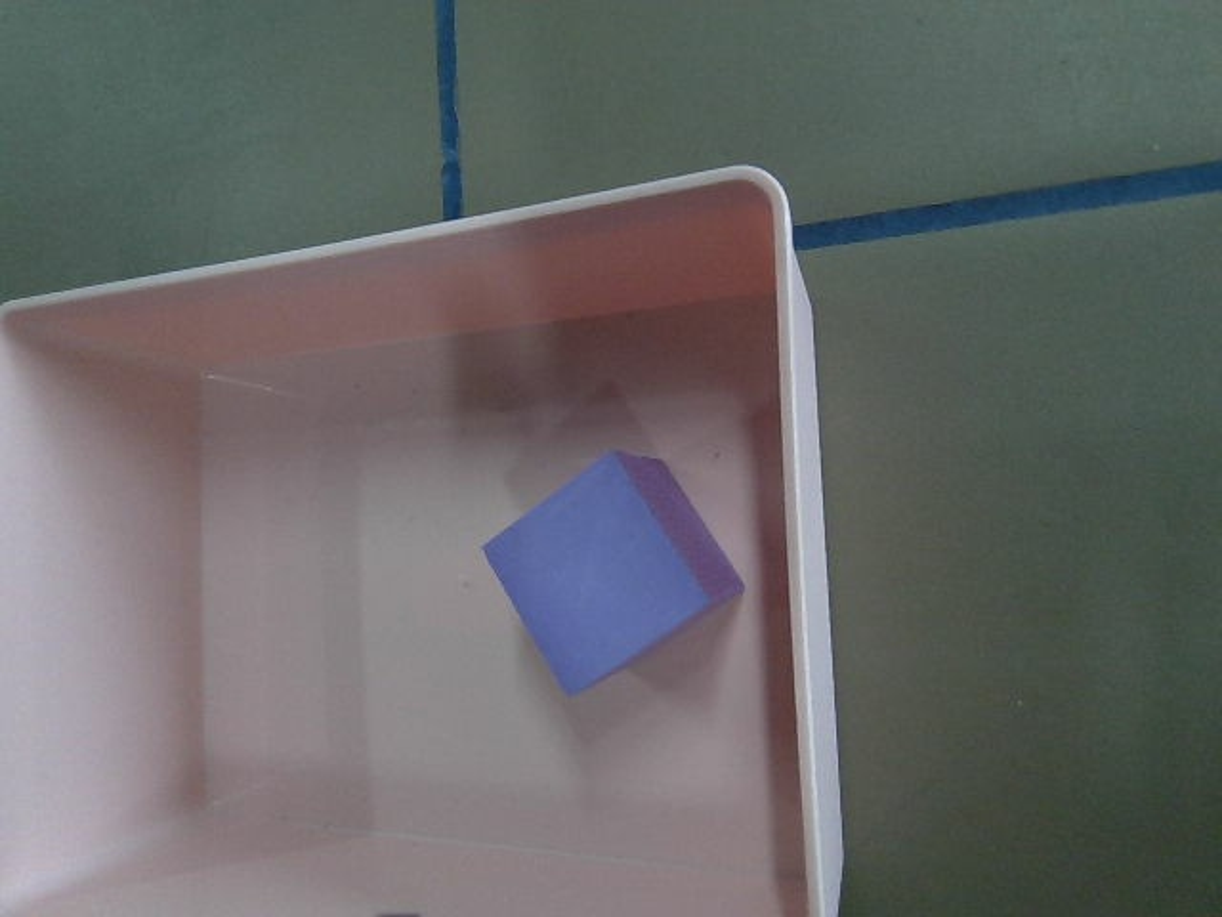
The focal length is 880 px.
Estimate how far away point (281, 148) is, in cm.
43.8
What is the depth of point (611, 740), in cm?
35.8
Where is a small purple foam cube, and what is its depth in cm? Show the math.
Location: (613, 562)
Edge pixels: (560, 489), (657, 643)
Size in pixels = √((657 - 560)² + (643 - 489)²) = 182 px
Physical size ≈ 6.1 cm
Depth = focal length × physical size / size in pixels = 880 × 6.1 / 182 = 29.5 cm
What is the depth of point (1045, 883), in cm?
30.3
